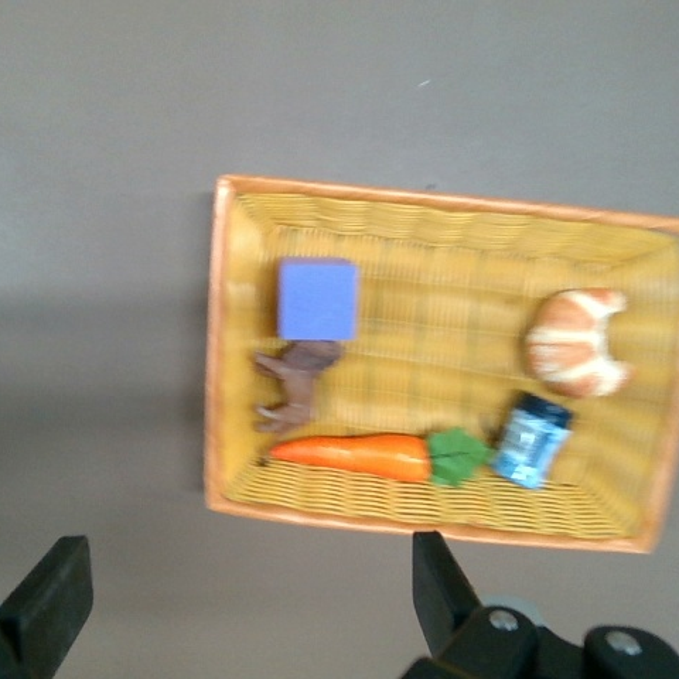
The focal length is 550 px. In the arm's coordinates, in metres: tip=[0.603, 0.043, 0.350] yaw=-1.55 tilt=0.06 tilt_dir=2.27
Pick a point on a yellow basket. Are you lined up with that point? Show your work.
Yellow basket: pixel (459, 269)
Where the gripper would land: (291, 354)
Error right in the picture: about 0.152 m
Error up in the picture: about 0.072 m
Picture right, in the arm's axes = (cos(yaw), sin(yaw)) = (cos(-1.55), sin(-1.55)) = (0.021, -1.000)
Picture up, in the arm's axes = (-sin(yaw), cos(yaw)) = (1.000, 0.021)
Move = error right * picture right + error up * picture up = 0.152 * (0.021, -1.000) + 0.072 * (1.000, 0.021) = (0.075, -0.150) m
Goal = tip + move = (0.603, 0.043) + (0.075, -0.150) = (0.678, -0.107) m
Length of the move = sqrt(0.075^2 + (-0.150)^2) = 0.168 m
Lined up (within 0.02 m)? 0.168 >= 0.02, so no
